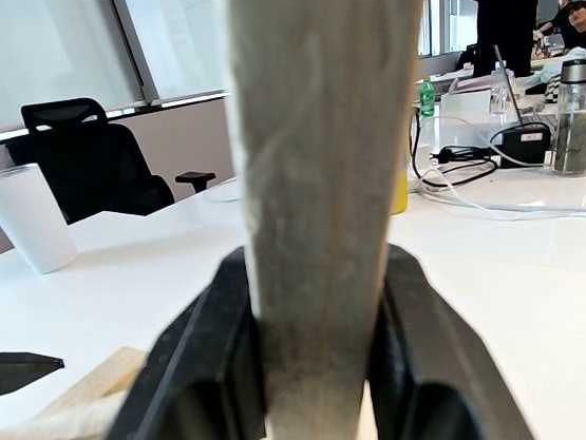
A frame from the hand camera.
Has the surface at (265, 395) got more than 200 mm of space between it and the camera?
No
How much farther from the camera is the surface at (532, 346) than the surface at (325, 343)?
180 mm
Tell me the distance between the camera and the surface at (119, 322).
388 mm
